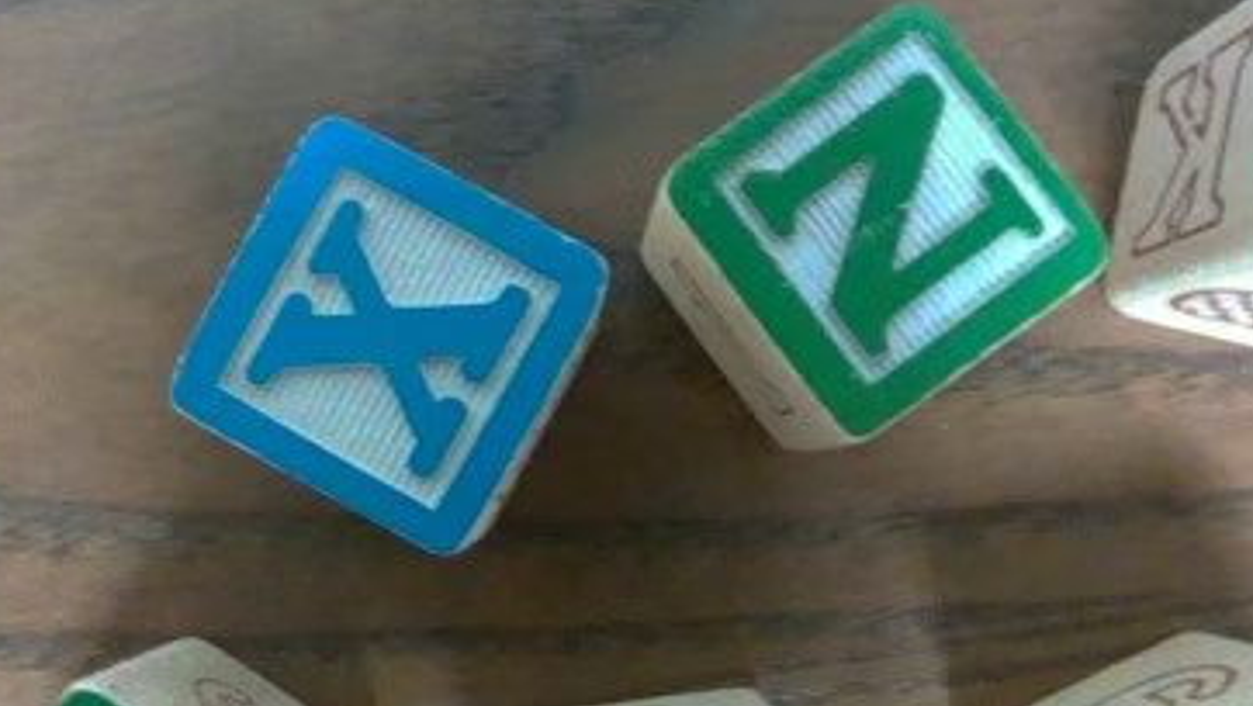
1. How wide must the gripper open to fit around the block near (x=403, y=316)?
(A) 1.9 inches (B) 0.5 inches (C) 0.8 inches (D) 1.2 inches
(D)
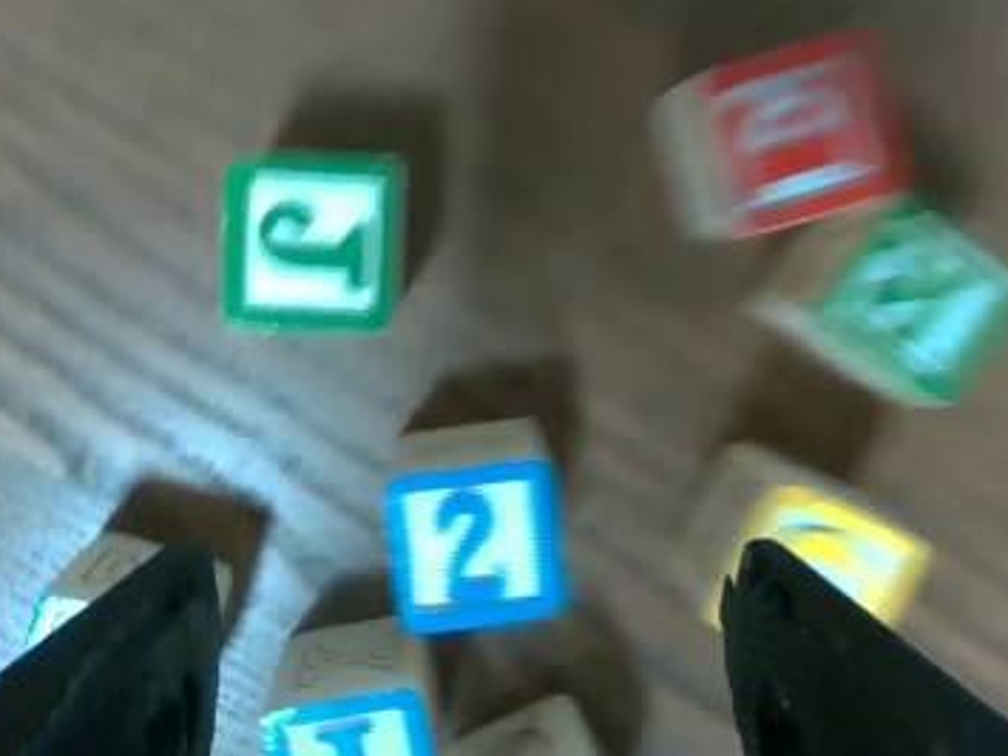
2. How wide must the gripper open to fit around the red-edged cube near (x=779, y=140)?
(A) 2.2 inches (B) 1.2 inches
(B)
